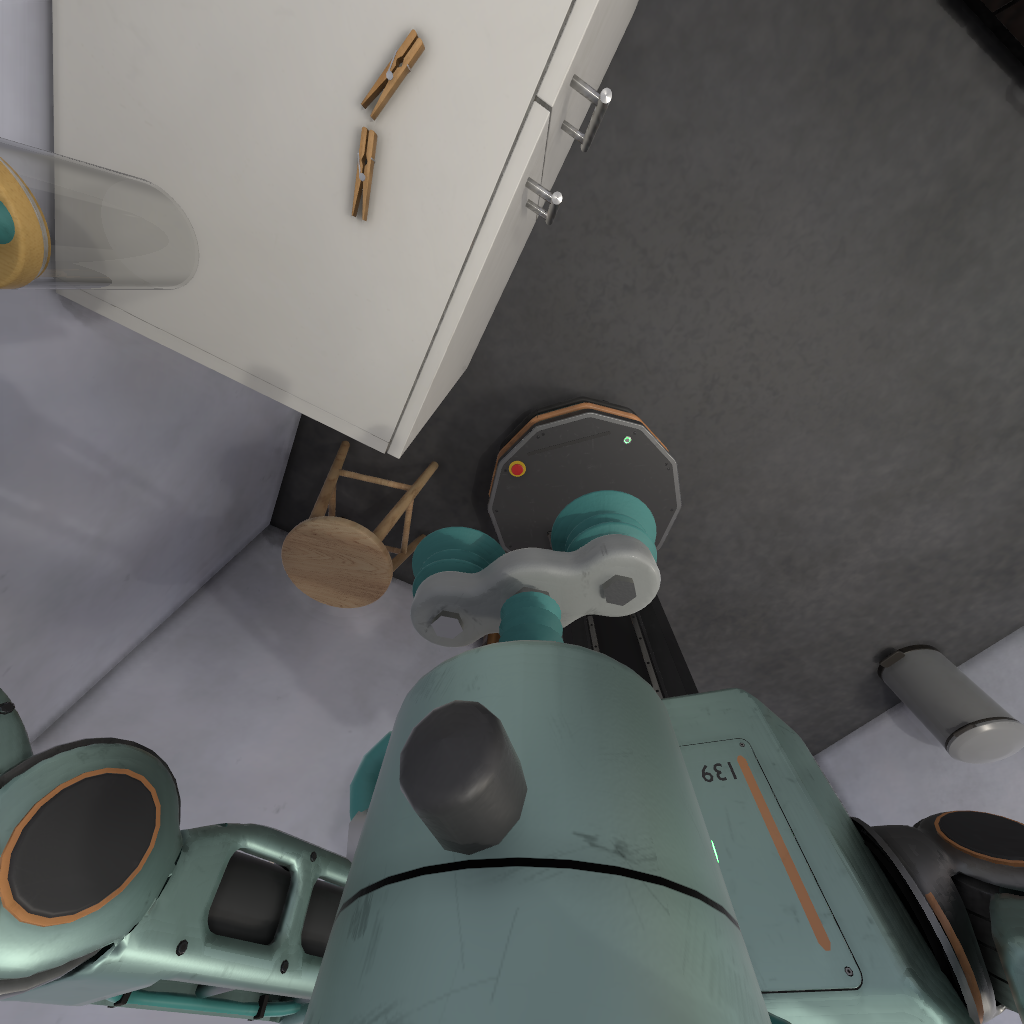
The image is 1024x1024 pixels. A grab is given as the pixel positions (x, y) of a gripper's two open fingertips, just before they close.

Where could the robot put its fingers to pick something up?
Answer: [[345, 168], [383, 183]]

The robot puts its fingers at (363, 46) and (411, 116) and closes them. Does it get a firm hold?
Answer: Yes

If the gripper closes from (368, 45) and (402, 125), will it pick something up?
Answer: Yes

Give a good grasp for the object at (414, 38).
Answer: [[375, 53], [408, 98]]

